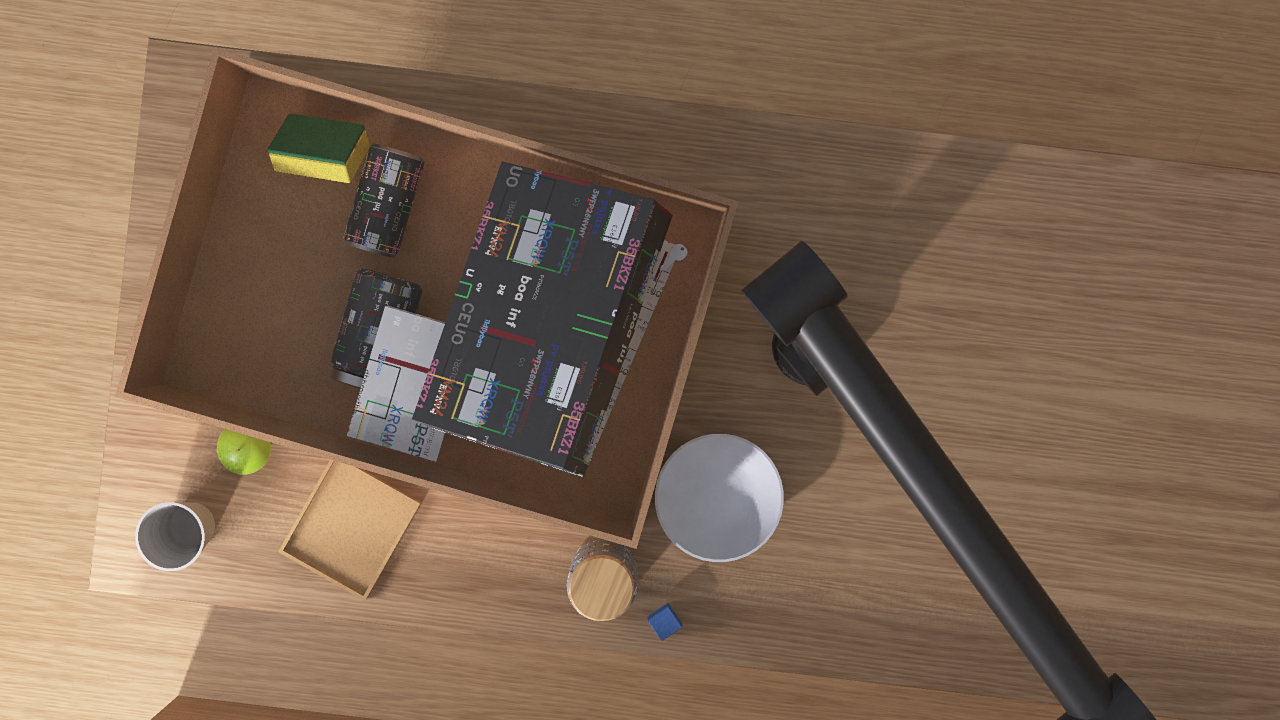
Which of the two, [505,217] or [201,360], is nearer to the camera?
[505,217]

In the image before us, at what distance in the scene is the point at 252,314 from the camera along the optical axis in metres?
2.267

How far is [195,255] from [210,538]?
0.335 metres

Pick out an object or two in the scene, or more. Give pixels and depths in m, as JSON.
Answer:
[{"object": "tray", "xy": [349, 527], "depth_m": 2.276}]

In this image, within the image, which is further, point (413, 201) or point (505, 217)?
point (413, 201)

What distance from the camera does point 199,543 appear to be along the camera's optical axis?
2.276 m

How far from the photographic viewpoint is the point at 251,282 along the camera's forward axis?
2266mm

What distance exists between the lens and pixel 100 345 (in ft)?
9.432

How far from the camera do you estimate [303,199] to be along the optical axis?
2.262 metres

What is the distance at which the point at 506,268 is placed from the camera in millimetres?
2068

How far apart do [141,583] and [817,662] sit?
2.675ft

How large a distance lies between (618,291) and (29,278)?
1.242m

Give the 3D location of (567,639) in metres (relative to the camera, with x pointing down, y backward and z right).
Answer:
(0.335, -2.284, -0.087)

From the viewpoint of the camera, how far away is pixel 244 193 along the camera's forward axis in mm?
2262

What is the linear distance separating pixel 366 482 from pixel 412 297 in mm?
238

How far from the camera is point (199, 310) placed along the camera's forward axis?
7.437 ft

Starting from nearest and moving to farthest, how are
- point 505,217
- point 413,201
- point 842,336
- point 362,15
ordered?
point 842,336
point 505,217
point 413,201
point 362,15

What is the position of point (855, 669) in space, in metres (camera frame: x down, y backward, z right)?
(0.371, -2.285, 0.258)
